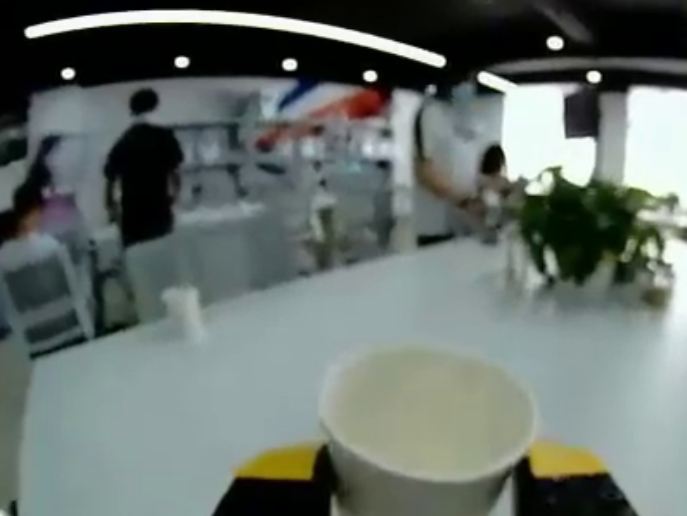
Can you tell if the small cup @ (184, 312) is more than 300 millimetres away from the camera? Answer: yes
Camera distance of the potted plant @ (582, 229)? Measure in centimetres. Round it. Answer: 61 centimetres or so.
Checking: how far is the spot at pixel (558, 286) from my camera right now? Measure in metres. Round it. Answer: Roughly 0.79 metres from the viewpoint.
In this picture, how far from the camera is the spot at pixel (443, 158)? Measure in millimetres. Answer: It's roughly 1405 millimetres from the lens.
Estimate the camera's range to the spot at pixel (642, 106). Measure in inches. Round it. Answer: Roughly 137 inches.
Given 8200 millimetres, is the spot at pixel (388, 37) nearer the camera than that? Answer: yes
